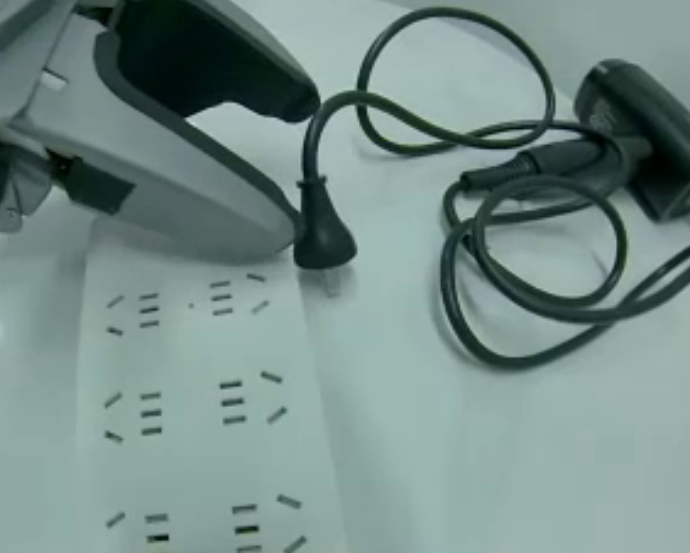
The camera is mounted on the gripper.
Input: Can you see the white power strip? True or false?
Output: True
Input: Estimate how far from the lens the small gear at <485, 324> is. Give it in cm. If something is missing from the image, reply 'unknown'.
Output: unknown
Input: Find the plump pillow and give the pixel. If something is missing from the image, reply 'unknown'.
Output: unknown
